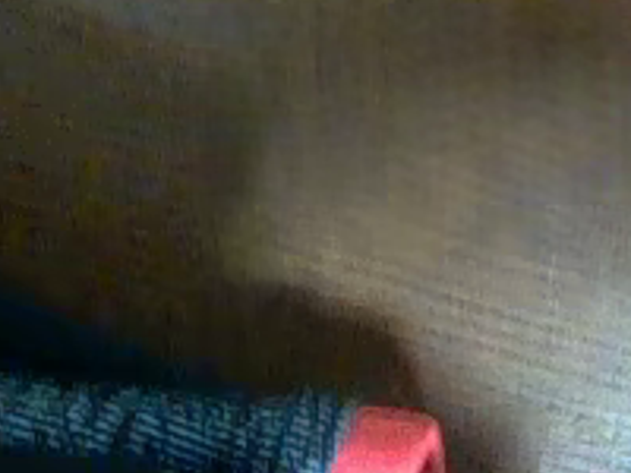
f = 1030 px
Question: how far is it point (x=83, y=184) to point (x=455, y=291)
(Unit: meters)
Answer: 0.04 meters

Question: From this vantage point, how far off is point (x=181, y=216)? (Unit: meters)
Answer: 0.12 meters

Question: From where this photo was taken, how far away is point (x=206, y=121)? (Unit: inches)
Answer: 5 inches

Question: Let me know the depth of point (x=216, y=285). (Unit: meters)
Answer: 0.13 meters

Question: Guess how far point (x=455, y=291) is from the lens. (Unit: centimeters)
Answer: 12 centimeters

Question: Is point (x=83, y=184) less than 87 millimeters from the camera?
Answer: nope

